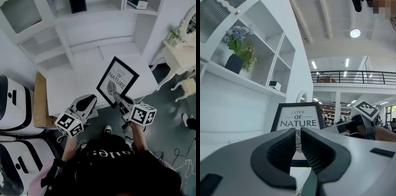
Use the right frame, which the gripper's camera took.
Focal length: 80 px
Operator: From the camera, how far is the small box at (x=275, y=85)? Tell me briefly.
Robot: It's 0.67 m away.
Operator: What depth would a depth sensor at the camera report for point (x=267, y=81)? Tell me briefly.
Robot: Approximately 0.58 m.
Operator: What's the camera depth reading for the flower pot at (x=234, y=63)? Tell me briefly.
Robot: Looks like 0.37 m.
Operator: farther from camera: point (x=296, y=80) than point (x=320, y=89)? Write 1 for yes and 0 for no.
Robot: 0
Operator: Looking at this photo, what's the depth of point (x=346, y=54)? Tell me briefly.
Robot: 4.31 m, roughly.
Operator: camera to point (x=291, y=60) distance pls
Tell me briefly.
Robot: Depth: 0.89 m.
